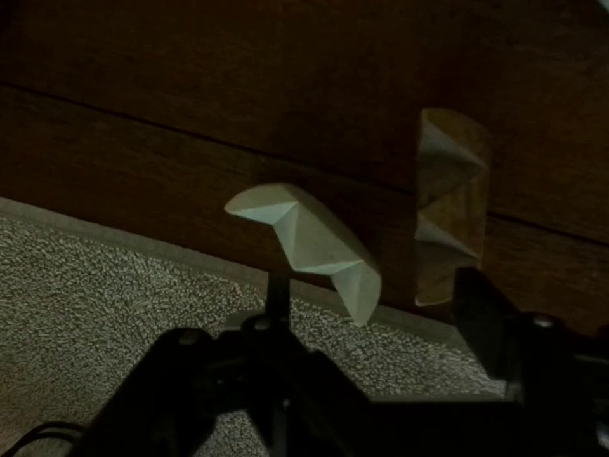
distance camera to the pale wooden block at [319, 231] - 17 cm
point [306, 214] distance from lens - 17 cm
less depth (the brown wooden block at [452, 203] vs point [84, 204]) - the brown wooden block at [452, 203]
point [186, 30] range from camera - 19 cm
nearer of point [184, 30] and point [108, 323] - point [184, 30]
